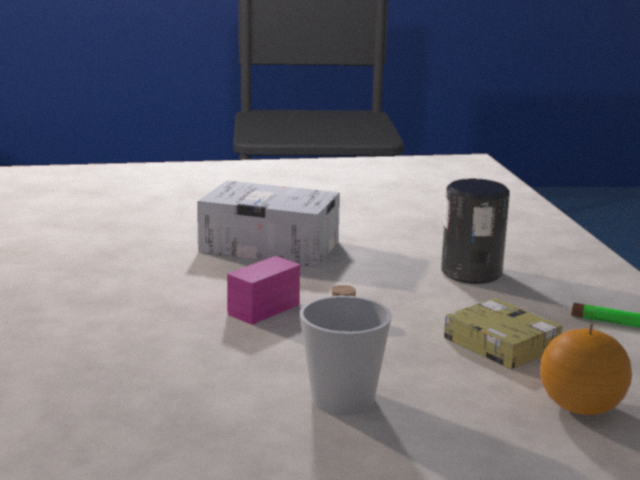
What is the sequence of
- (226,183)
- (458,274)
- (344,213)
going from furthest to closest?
(344,213), (226,183), (458,274)

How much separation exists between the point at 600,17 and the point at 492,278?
272.5 cm

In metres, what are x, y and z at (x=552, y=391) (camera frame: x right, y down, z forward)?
(0.202, 0.132, 0.859)

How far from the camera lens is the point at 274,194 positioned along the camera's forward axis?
124.8cm

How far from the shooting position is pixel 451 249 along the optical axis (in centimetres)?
115.5

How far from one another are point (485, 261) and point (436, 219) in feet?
0.801

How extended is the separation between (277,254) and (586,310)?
1.225ft

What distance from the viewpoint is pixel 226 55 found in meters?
3.569

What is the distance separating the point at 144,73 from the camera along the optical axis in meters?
3.573

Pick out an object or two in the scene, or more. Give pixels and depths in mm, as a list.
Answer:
- cup [344, 354]: 834 mm
- box [268, 222]: 1197 mm

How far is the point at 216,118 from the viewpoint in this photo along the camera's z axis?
364.5cm

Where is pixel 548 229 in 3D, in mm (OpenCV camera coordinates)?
(313, -14, 1351)

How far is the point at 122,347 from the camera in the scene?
98.1cm

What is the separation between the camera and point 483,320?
99.5 centimetres

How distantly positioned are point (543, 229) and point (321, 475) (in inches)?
26.81

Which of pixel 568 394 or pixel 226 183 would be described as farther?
pixel 226 183

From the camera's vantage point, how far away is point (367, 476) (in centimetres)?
77.5

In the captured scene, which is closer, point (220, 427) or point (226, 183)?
point (220, 427)
